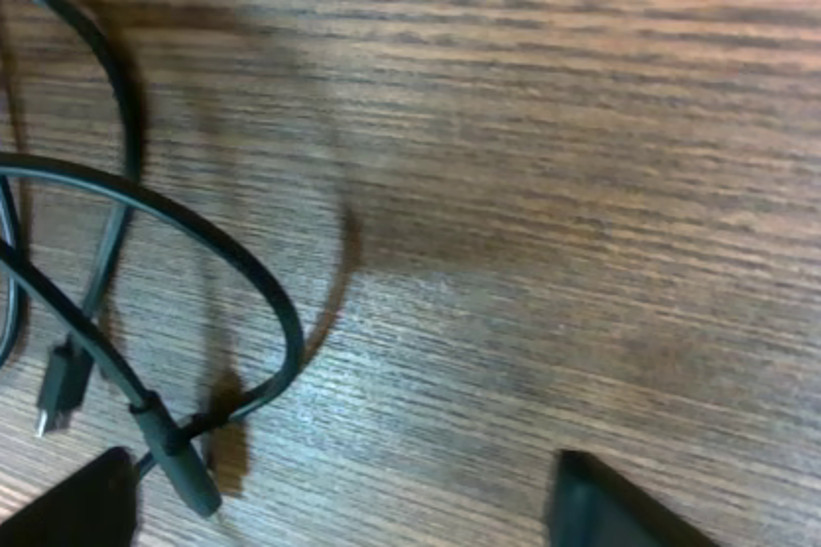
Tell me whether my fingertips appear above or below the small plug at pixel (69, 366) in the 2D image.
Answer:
Below.
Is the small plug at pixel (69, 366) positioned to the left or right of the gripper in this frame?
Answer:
Left.
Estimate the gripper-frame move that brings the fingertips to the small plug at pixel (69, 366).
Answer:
Left: 7.0cm / down: 2.0cm / forward: 5.7cm.
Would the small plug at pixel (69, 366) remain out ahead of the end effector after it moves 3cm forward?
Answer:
Yes.
